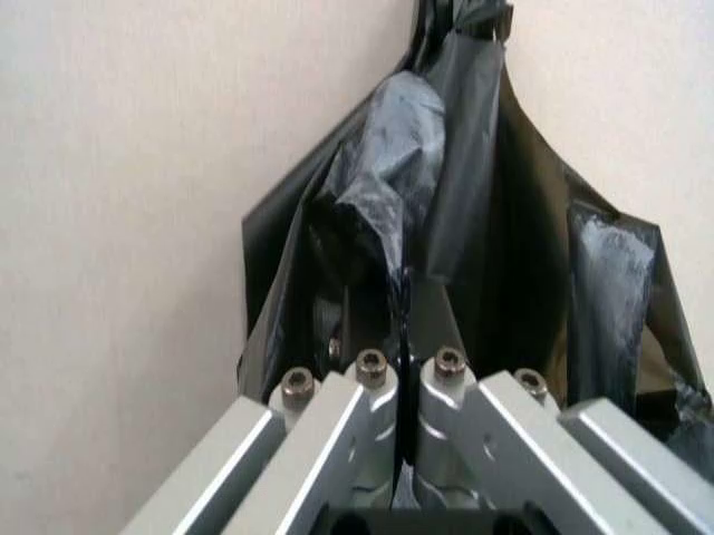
The camera's distance to point (x=23, y=397) is greater than its distance to point (x=61, y=67) by 51 mm.
Of the two, point (x=125, y=108) and point (x=153, y=473), the one nearest the camera is point (x=125, y=108).
In camera coordinates, point (x=158, y=38) has a depth of 198 mm.
The z-distance from the camera to point (x=27, y=259) is 212 mm.
From the lens, point (x=81, y=219) is about 215 mm away.
Going straight from point (x=23, y=397) to point (x=153, y=473) covers 101 mm.
